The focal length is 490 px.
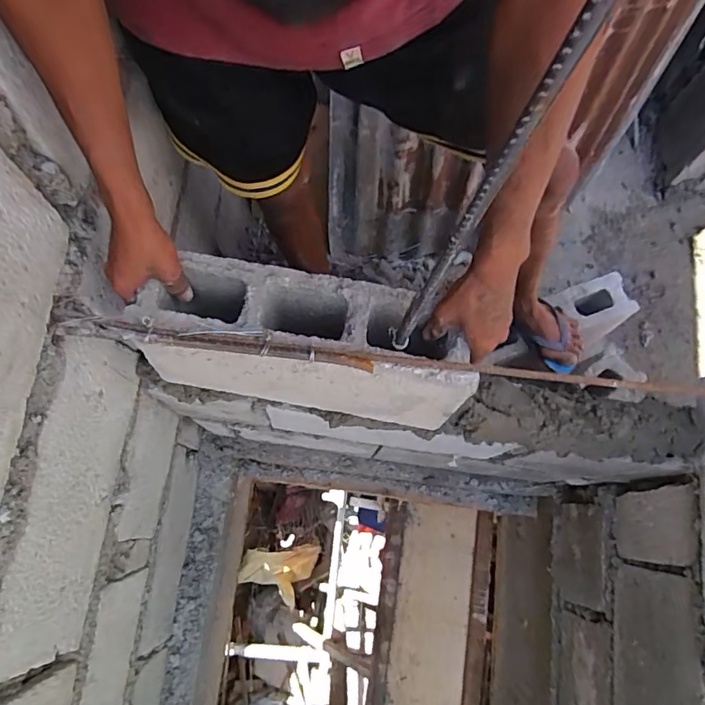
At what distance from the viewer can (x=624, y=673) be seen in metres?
0.797

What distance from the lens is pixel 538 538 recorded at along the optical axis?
3.981 feet

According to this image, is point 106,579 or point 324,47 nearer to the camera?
point 324,47

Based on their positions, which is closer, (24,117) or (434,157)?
(24,117)

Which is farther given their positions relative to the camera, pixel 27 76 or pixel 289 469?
pixel 289 469

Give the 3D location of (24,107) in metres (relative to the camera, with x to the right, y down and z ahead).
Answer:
(-0.286, -0.208, 0.439)

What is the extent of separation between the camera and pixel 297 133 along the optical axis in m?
0.690

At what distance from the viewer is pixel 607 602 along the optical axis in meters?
0.880

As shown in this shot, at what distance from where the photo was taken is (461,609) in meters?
1.363

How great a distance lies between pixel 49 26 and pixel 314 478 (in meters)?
1.014

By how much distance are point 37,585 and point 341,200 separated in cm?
93.8

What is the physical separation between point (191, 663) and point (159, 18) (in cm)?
111.2

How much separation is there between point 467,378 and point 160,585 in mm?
733

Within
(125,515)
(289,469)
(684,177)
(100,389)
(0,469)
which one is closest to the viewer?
(0,469)

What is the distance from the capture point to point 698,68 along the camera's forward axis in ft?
4.556

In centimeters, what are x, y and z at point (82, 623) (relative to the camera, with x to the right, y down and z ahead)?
(-35.6, 35.7, 58.7)

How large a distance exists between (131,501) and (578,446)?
0.671m

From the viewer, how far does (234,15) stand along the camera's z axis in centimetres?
48.2

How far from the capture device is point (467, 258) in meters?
1.298

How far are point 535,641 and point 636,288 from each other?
36.76 inches

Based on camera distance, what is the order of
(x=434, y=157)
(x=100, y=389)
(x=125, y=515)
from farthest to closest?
1. (x=434, y=157)
2. (x=125, y=515)
3. (x=100, y=389)

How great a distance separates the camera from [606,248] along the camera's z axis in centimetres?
139.3

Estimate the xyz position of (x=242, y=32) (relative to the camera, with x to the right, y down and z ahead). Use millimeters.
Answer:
(-107, -295, 497)
